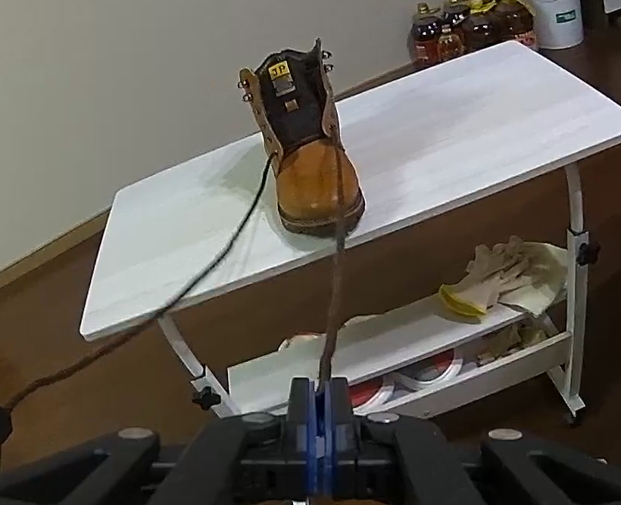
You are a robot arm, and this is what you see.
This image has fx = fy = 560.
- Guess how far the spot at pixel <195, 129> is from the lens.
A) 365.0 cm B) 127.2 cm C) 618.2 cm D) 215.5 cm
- D
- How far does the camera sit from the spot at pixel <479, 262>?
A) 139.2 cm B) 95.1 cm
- B
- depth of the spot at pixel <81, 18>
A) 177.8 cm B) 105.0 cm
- A
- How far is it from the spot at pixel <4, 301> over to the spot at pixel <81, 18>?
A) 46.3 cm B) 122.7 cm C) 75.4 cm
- B
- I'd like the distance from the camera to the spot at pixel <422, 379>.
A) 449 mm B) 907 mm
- B
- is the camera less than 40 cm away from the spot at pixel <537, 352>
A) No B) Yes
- A
